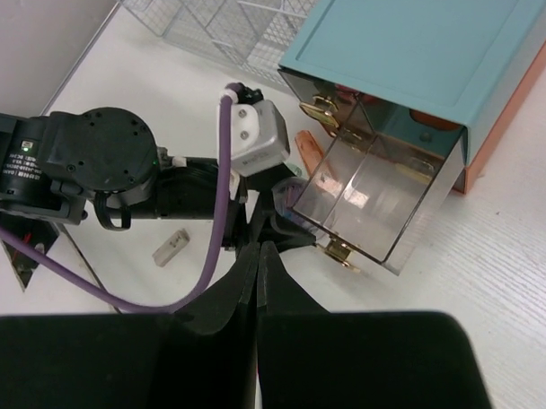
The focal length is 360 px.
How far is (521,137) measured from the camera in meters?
0.33

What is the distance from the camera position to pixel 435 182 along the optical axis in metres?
0.23

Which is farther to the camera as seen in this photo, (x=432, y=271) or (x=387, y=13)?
(x=432, y=271)

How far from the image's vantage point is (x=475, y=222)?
331 millimetres

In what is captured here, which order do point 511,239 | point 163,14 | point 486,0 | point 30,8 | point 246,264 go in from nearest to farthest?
point 246,264, point 486,0, point 511,239, point 163,14, point 30,8

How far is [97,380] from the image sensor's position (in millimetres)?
30

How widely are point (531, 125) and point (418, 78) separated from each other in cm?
17.3

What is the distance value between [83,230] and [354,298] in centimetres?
46.3

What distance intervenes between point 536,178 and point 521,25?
15.9 cm

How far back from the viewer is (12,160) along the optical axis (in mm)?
261

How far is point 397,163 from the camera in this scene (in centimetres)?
33.0

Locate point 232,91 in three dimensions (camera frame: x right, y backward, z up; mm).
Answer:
(-28, -247, 79)

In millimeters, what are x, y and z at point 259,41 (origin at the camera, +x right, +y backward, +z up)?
(-19, -528, 243)

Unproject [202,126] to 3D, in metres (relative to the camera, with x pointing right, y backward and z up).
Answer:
(-0.106, -0.534, 0.118)

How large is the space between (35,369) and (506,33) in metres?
0.28

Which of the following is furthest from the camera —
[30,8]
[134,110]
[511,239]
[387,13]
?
[30,8]

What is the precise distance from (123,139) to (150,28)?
53.2 cm

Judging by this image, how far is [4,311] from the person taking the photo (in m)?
0.63

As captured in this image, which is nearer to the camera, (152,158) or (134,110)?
(152,158)

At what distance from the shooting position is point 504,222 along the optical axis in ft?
1.05

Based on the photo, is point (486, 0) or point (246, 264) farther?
point (486, 0)

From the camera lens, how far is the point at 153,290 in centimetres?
48.6

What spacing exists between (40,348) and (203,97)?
55.6cm
